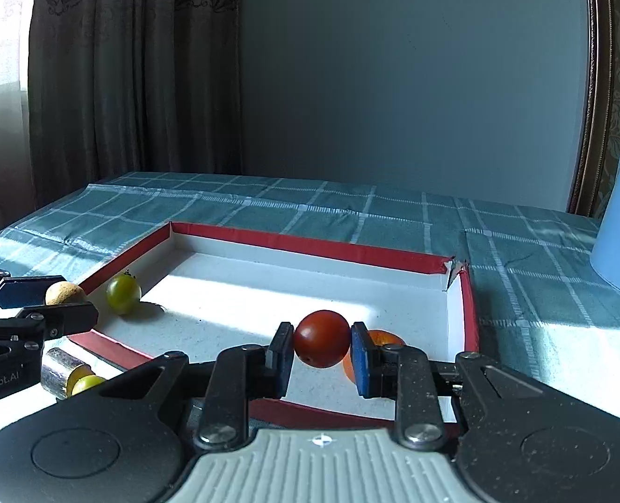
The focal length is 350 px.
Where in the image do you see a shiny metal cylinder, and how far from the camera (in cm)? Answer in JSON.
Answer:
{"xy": [56, 370], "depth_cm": 17.7}

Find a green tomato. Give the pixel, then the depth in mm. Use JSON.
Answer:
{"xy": [123, 293], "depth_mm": 273}

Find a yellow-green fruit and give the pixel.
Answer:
(87, 383)

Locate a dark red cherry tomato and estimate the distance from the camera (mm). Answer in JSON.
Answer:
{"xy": [322, 338], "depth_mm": 122}

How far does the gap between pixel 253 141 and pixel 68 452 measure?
1411 millimetres

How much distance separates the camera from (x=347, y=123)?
1138 mm

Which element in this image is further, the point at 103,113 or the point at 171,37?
the point at 171,37

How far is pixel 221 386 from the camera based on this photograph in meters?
0.075

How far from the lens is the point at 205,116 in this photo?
1202mm

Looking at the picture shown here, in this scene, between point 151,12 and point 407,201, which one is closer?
point 407,201

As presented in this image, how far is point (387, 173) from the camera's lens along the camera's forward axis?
1.141 m

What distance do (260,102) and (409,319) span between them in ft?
3.958

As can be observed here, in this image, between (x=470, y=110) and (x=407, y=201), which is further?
(x=470, y=110)

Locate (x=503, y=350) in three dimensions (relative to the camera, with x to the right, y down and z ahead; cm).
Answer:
(15.8, 8.2, 24.7)

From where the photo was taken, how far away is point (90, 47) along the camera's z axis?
2.352 ft

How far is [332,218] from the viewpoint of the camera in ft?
1.597

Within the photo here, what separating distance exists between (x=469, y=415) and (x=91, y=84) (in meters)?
1.096

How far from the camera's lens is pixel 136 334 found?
262mm

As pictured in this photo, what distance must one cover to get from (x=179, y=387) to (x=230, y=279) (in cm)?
26.9

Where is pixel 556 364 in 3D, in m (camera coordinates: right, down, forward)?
(0.201, 0.094, 0.224)

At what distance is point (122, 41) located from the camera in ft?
2.495
